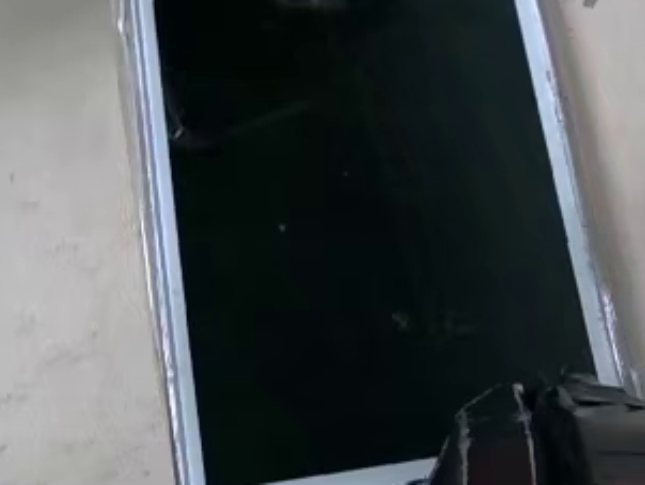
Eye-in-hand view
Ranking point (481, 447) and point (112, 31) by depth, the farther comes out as point (112, 31).
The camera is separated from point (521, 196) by 0.111m.
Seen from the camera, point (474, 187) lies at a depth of 0.112m.
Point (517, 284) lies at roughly 0.107m from the camera.
